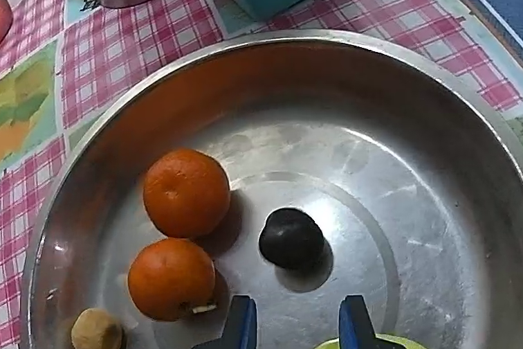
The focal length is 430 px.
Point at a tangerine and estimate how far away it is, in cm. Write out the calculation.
Location: (185, 188)
Opposite edges: (142, 193), (230, 193)
Size in pixels = 230 - 142 = 88 px
Real size ≈ 3.9 cm
Distance from the camera = focal length · real size / size in pixels = 430 · 3.9 / 88 = 19.1 cm
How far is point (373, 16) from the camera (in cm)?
22.8
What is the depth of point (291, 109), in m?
0.206
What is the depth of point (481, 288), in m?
0.155
